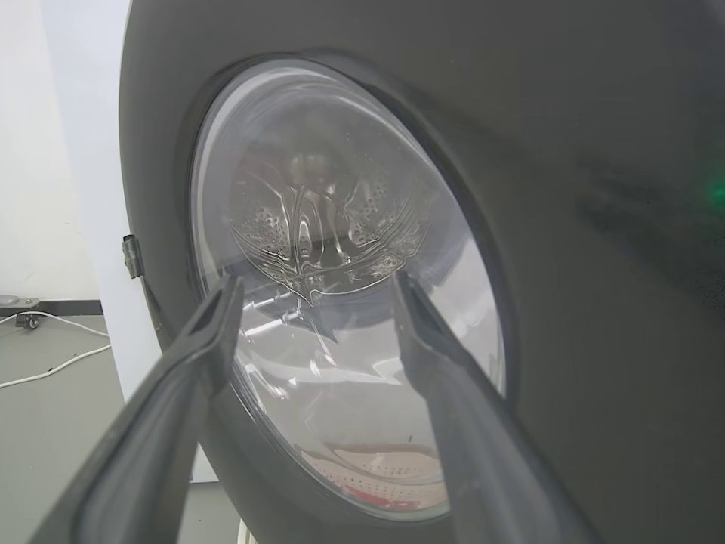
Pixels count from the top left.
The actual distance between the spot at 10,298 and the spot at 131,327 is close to 34.6 inches.
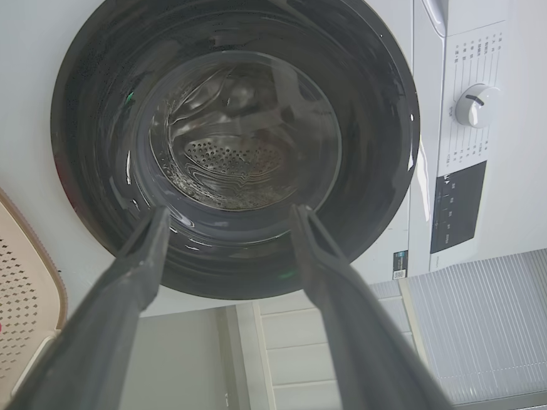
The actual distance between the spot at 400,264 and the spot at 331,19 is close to 16.9 inches.
